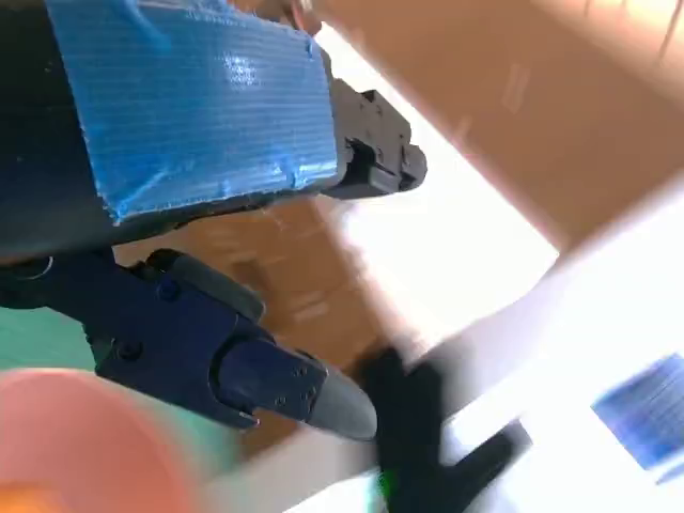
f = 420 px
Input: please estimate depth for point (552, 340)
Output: around 90.4 cm
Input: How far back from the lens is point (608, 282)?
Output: around 88.2 cm
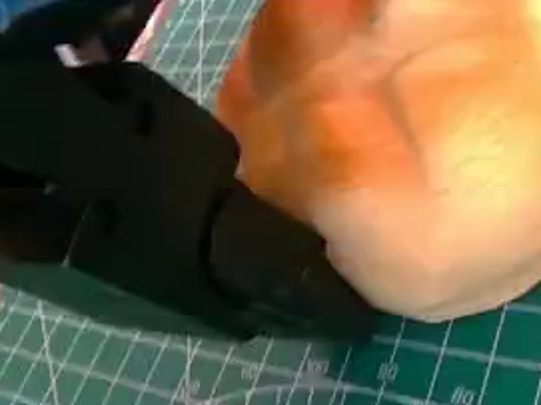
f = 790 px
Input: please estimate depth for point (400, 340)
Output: around 14.3 cm
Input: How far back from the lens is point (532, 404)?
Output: around 12.2 cm
